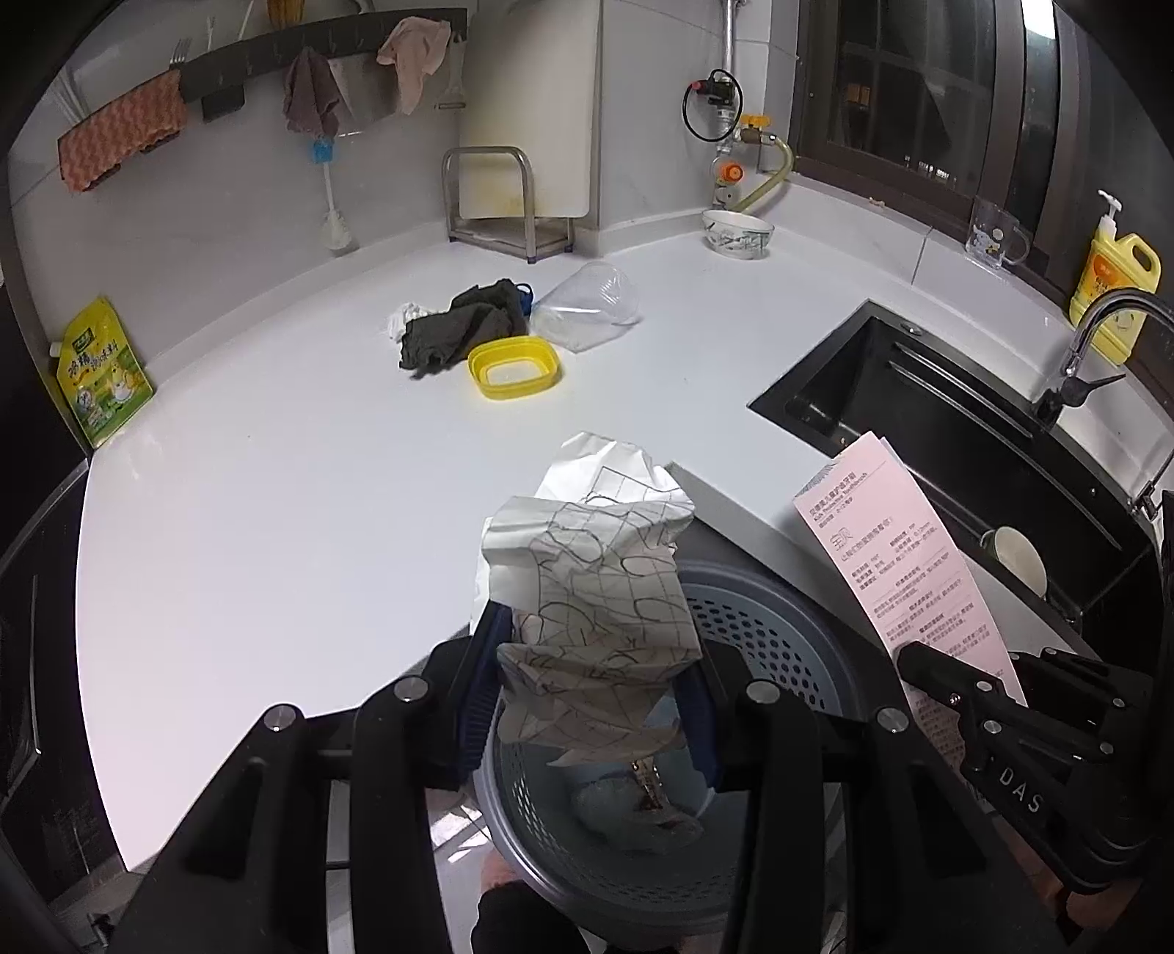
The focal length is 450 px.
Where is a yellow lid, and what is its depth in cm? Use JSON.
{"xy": [516, 368], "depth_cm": 37.7}
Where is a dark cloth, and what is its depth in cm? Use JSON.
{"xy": [456, 327], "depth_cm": 35.5}
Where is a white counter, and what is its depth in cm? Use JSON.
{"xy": [294, 478], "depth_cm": 28.7}
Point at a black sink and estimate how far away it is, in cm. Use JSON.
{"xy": [954, 441], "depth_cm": 50.1}
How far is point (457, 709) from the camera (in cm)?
7.1
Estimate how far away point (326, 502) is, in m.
0.27
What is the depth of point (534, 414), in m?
0.33
